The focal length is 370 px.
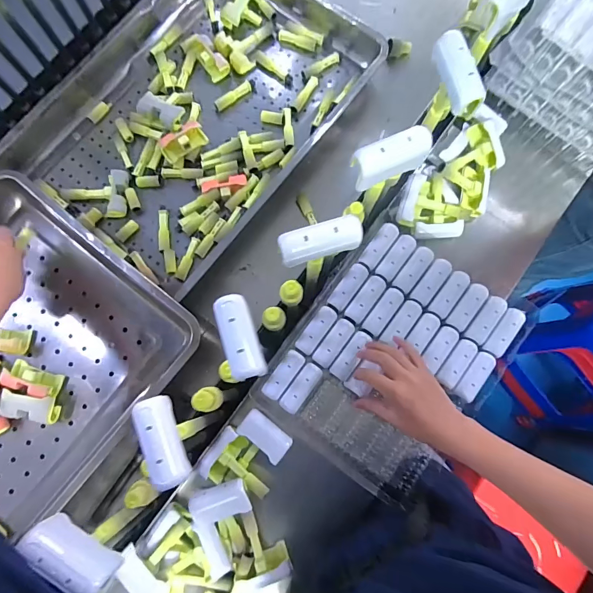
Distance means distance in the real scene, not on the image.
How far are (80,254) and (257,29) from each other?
498 millimetres

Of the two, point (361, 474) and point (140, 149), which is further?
point (140, 149)

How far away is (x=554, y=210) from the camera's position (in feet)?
2.183

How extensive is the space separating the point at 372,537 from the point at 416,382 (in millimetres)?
185

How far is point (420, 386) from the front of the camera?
452mm

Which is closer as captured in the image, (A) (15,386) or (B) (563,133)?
(A) (15,386)

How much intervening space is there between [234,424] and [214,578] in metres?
0.191

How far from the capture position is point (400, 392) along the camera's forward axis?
0.448m

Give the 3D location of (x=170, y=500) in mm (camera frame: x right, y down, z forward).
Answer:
(-177, 289, 511)

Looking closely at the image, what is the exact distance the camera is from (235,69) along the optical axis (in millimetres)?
683

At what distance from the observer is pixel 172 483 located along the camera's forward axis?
11.80 inches

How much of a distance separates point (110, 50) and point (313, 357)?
0.644 metres

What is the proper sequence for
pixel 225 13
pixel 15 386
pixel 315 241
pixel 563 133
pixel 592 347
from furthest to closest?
pixel 592 347 > pixel 225 13 > pixel 563 133 > pixel 15 386 > pixel 315 241

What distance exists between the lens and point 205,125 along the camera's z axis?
668 millimetres

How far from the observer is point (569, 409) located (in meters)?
1.253

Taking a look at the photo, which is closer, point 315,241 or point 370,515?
point 315,241

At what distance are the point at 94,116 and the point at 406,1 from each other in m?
0.612

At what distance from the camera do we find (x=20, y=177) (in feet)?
1.768

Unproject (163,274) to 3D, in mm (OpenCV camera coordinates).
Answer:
(-215, -33, 608)

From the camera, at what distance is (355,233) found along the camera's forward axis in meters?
0.346

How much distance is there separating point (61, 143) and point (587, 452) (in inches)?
66.00

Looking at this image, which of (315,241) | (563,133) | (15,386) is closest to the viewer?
(315,241)

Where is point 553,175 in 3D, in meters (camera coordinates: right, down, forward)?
(0.447, -0.207, 0.658)
